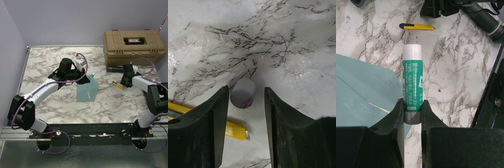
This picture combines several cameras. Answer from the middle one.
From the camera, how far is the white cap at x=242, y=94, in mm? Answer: Roughly 137 millimetres
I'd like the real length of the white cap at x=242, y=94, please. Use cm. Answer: Roughly 2.9 centimetres
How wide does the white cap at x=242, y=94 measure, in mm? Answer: Roughly 20 millimetres
